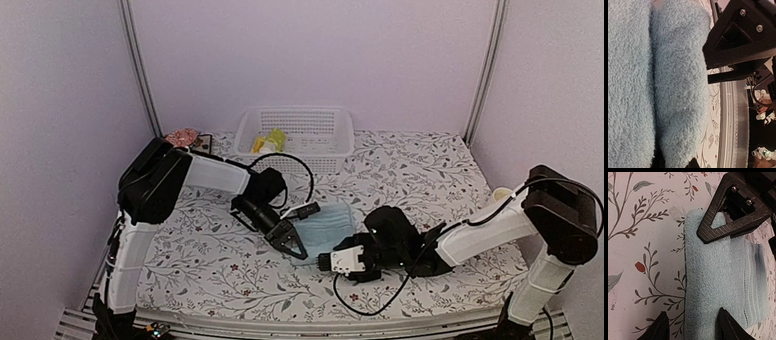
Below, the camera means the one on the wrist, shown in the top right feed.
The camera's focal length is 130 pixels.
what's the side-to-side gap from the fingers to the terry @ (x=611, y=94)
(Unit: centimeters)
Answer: left 3.5
